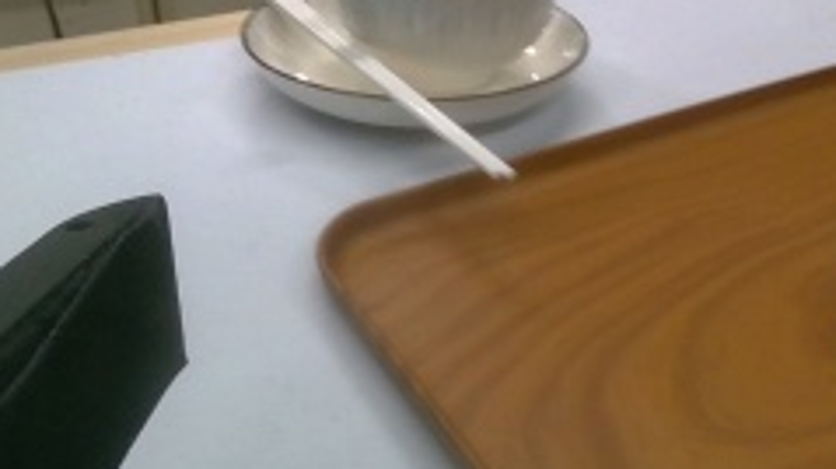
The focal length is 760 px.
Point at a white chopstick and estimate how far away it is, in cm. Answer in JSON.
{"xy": [452, 134], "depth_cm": 29.7}
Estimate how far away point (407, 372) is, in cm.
21.7
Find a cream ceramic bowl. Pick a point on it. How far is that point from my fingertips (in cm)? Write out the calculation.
Where the fingertips would meet: at (509, 225), depth ≈ 11.4 cm
Cream ceramic bowl: at (456, 12), depth ≈ 33.6 cm
Forward = object depth − fingertip depth = 33.6 − 11.4 = 22.2 cm
Right of the fingertips ≈ -0.4 cm
Down from the fingertips ≈ -8.0 cm
Total distance = √(forward² + right² + down²) = √(22.2² + (-0.4)² + (-8.0)²) = 23.6 cm
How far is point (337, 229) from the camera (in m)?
0.276
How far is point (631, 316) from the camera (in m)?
0.256
